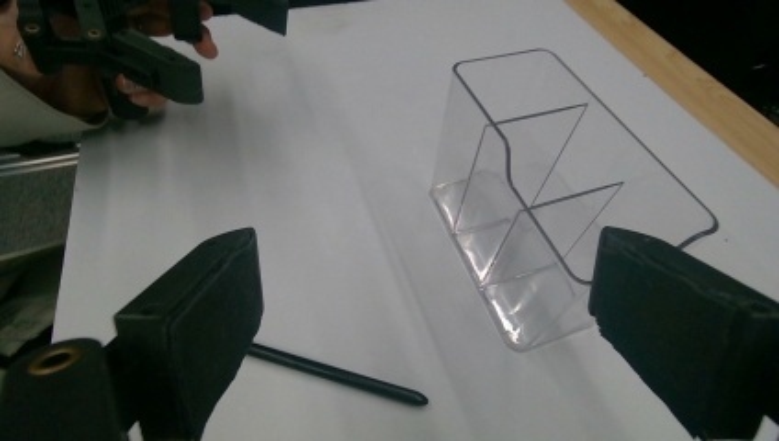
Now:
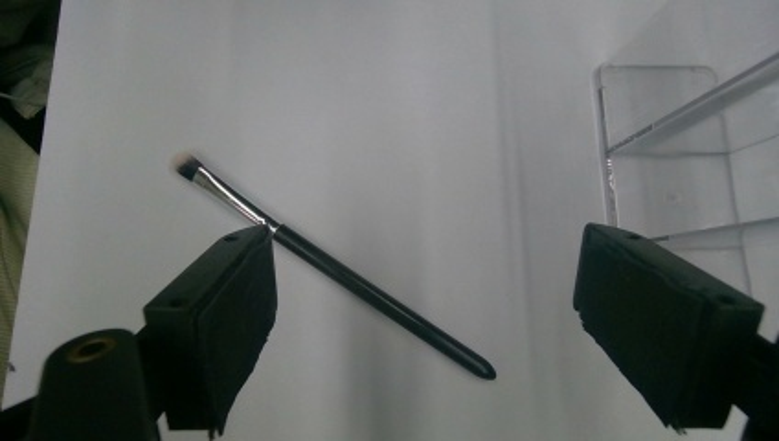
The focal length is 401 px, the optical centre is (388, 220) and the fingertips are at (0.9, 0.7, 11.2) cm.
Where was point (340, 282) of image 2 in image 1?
[297, 368]
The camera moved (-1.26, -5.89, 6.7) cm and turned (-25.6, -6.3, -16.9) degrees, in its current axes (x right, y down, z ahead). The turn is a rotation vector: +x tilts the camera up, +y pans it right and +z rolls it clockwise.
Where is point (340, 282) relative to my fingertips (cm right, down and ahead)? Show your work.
Same point in image 1: (297, 368)
Lens distortion: small
With the camera's turn undone = (297, 368) rotated by (25.6, 6.3, 16.9) degrees = (335, 160)
Shift in y = 160 − 282 = -122 px
Pixels from centre = 160 − 220 = -60 px
Depth = (focal length × move down − pixels from centre × move ahead) ÷ shift = (401 × (-5.89) − (-60) × 6.7) ÷ (-122) = (-2361.89 − (-402)) ÷ (-122) = -1959.89 ÷ (-122) = 16.1 cm
Right of the camera = (x − centre x) × depth ÷ focal length = (340 − 388) × 16.1 ÷ 401 = -1.9 cm
Down from the camera = (y − centre y) × depth ÷ focal length = (282 − 220) × 16.1 ÷ 401 = 2.5 cm
From the fingertips = (right, down, depth) − fingertips = (-1.9, 2.5, 16.1) − (0.9, 0.7, 11.2) = (-2.8, 1.8, 4.9) cm
Between the fingers? no
